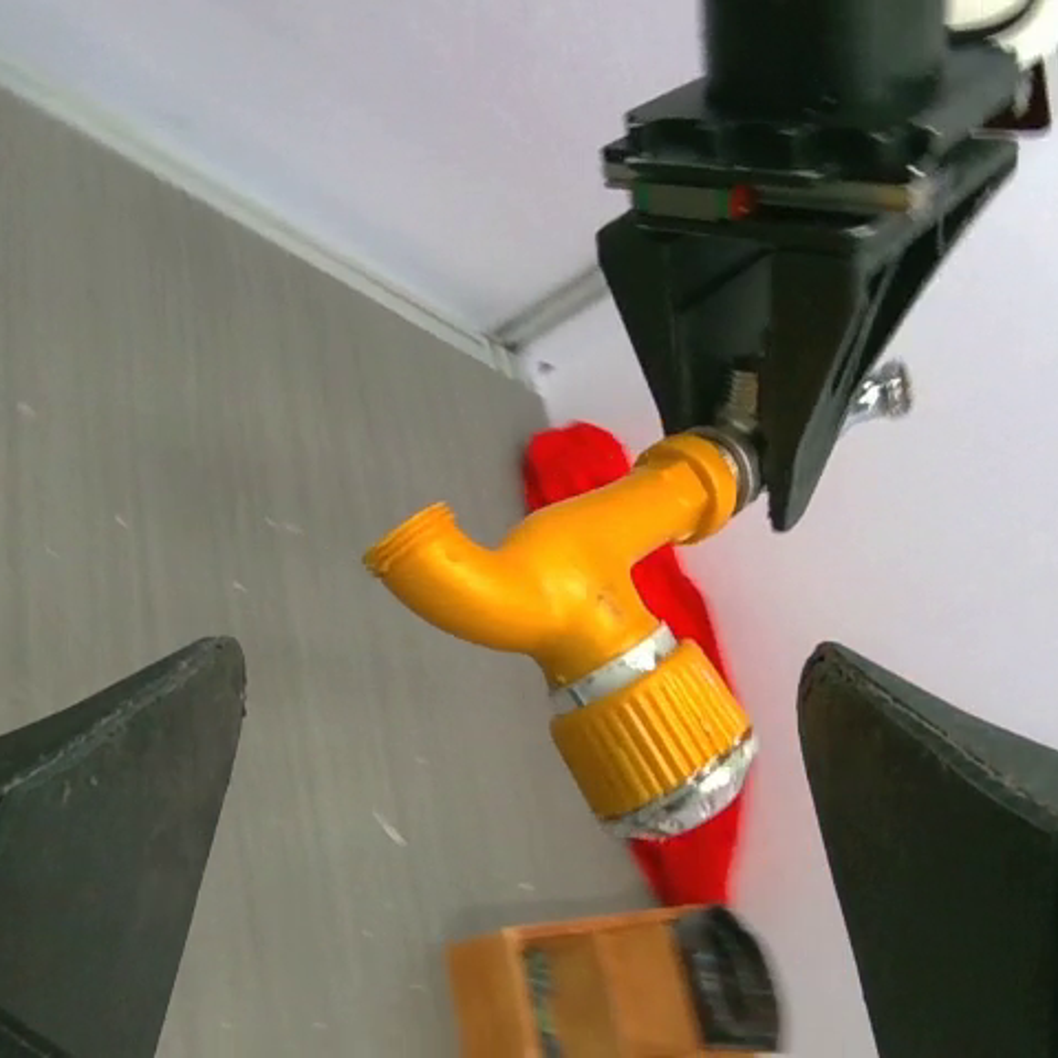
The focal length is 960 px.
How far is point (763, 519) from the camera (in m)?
0.809
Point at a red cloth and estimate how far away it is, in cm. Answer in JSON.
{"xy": [578, 461], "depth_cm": 83.2}
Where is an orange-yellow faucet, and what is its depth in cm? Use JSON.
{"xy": [532, 596], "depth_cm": 19.1}
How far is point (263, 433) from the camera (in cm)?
59.4
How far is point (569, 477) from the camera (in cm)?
82.1
